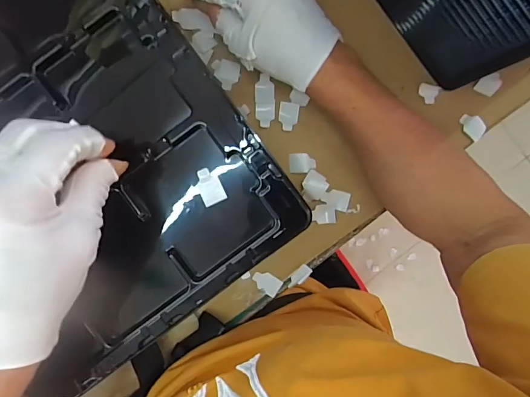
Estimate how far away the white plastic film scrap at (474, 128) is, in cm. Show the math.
Endpoints: (462, 115), (482, 135)
Physical span ≈ 2.5 cm
Apparent span = √((482 - 462)² + (135 - 115)²) = 28 px
Focal length ≈ 390 px
Distance = focal length · physical span / apparent span = 390 · 2.5 / 28 = 34.8 cm
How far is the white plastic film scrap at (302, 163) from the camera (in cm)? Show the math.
Endpoints: (288, 163), (316, 163)
Physical span ≈ 2.5 cm
Apparent span = 316 - 288 = 28 px
Distance = focal length · physical span / apparent span = 390 · 2.5 / 28 = 34.8 cm
